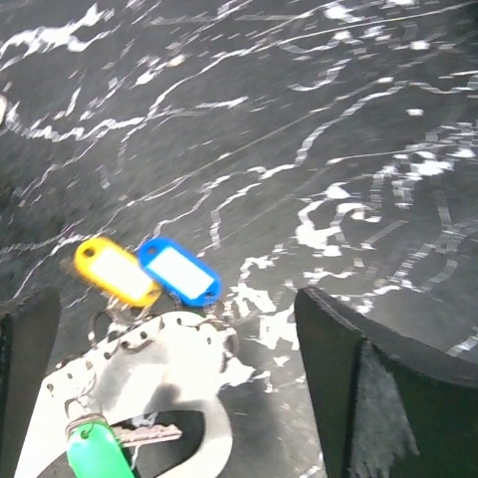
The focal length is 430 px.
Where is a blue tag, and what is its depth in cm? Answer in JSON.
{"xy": [169, 263], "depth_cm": 21.8}
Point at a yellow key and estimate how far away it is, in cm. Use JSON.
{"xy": [108, 268], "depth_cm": 21.9}
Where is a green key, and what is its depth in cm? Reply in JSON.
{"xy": [96, 455], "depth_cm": 19.3}
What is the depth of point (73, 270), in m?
0.226
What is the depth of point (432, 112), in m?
0.256
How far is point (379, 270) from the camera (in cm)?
22.9
